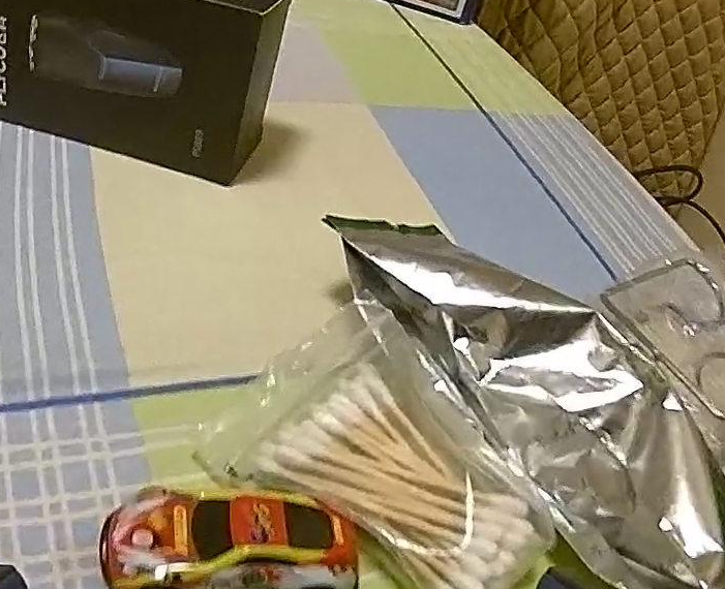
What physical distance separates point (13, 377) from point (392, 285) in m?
0.12

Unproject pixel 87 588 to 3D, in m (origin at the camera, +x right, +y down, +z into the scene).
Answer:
(-0.067, 0.072, 0.170)

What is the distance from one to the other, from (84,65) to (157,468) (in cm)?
17.1

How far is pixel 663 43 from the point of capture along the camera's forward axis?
74.8 cm

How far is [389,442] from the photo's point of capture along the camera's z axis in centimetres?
20.6

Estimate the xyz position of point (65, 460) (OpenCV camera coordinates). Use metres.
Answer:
(-0.081, 0.044, 0.196)

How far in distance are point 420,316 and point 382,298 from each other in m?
0.01

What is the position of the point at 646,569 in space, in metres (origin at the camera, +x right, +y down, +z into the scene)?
(0.078, 0.072, 0.188)

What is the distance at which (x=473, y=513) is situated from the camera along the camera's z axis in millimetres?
191

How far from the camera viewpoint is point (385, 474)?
0.20m

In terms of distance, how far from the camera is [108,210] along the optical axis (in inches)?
10.99

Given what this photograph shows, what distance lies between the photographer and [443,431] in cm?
21.3

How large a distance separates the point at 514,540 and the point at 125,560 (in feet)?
0.32

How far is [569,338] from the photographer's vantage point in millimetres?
231

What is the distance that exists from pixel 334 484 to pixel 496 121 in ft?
0.94

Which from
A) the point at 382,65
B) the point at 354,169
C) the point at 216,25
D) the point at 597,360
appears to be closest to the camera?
the point at 597,360

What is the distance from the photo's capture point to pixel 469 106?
430 millimetres

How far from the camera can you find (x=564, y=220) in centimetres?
36.4

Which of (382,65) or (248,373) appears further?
(382,65)

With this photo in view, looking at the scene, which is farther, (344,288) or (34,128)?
(34,128)

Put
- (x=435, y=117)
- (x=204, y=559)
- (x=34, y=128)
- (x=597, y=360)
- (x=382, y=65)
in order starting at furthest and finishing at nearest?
1. (x=382, y=65)
2. (x=435, y=117)
3. (x=34, y=128)
4. (x=597, y=360)
5. (x=204, y=559)

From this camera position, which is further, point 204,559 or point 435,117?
point 435,117

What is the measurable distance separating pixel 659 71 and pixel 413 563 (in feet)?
2.40
